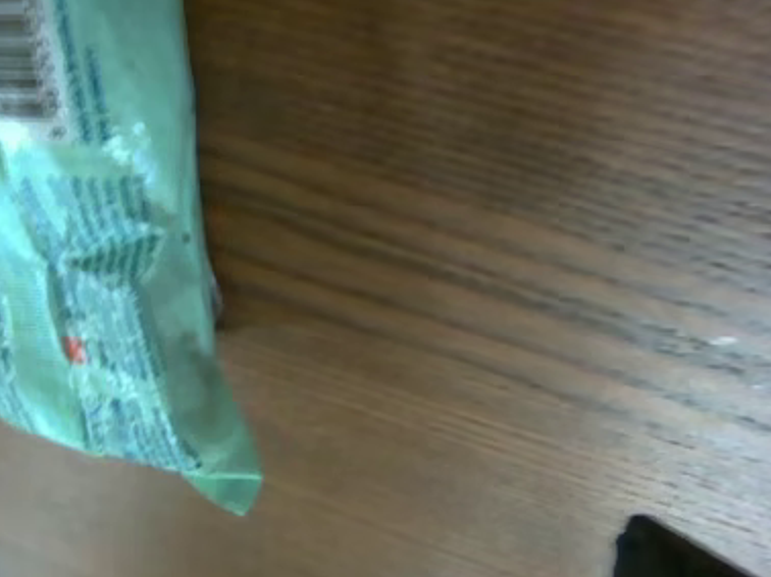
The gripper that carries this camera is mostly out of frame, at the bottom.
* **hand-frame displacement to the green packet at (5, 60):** left by 4.1 cm, then up by 6.5 cm, then forward by 2.8 cm
